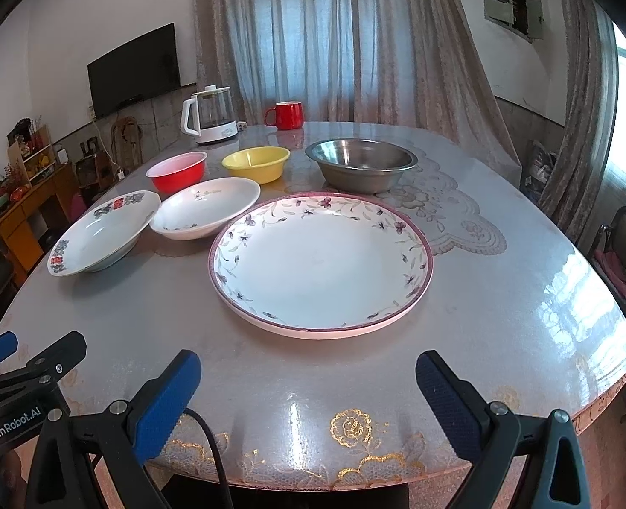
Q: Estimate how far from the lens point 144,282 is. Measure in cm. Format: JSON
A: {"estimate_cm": 25.0}
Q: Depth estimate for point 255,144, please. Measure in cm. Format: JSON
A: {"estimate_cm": 65.1}
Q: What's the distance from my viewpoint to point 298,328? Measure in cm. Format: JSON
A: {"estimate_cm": 16.8}
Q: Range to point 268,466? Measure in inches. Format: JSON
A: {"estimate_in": 4.7}
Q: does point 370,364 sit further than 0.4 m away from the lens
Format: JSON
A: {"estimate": false}
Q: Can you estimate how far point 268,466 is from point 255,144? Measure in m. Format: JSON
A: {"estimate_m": 0.694}
